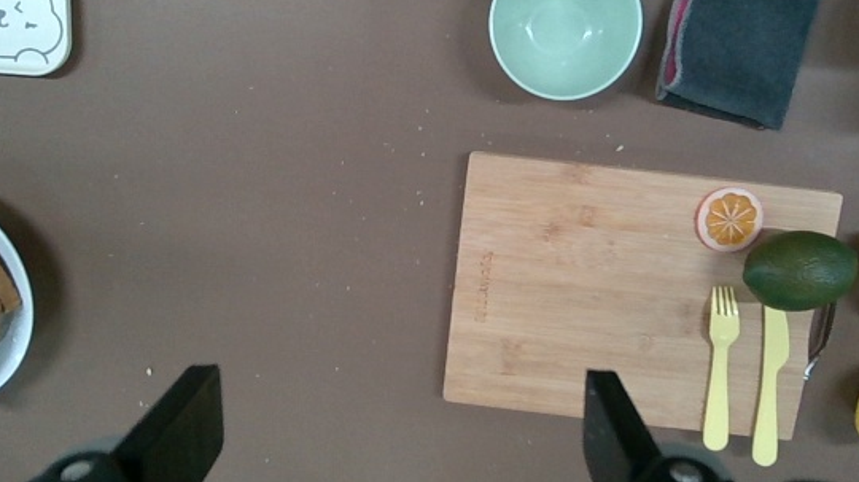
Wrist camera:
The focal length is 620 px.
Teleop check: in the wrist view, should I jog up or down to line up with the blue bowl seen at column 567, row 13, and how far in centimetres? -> Up by 14.1cm
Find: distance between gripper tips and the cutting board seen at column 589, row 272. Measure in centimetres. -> 41.4cm
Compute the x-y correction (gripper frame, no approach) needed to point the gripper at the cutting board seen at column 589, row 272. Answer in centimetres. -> Right by 14.0cm / down by 8.6cm
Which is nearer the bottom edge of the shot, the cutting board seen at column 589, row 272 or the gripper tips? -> The gripper tips
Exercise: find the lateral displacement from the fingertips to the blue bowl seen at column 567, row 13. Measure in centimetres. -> Right by 11.4cm
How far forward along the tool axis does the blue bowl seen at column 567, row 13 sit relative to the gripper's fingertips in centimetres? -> 37.4cm
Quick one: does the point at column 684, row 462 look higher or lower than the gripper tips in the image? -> Lower
